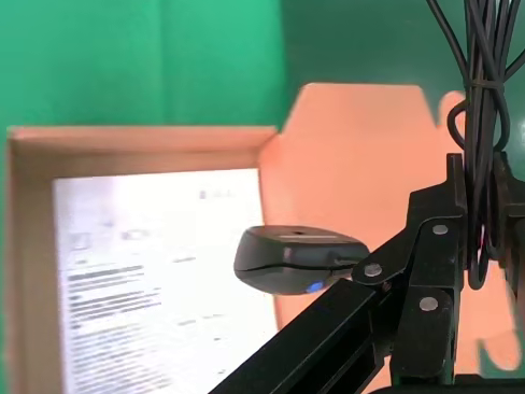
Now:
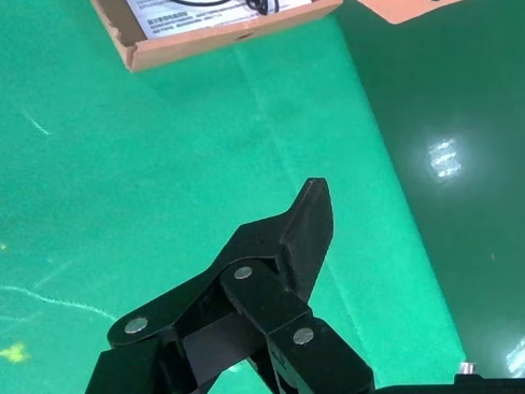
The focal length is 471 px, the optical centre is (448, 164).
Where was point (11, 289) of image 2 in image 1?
out of view
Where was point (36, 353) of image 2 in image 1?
out of view
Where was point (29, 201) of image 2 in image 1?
out of view
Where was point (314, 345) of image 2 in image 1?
on the gripper
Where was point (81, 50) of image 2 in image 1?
out of view
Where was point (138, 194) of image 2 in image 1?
out of view
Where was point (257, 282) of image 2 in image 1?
on the gripper
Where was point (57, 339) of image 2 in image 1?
out of view
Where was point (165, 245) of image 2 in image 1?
out of view
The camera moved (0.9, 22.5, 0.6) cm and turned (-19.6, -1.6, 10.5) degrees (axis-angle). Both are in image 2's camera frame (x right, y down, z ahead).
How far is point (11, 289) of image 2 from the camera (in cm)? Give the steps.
Match in image 1: out of view, so can't triangulate
Depth by eye ≈ 30.6 cm
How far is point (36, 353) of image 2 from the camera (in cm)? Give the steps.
Match in image 1: out of view, so can't triangulate
Depth by eye ≈ 30.9 cm
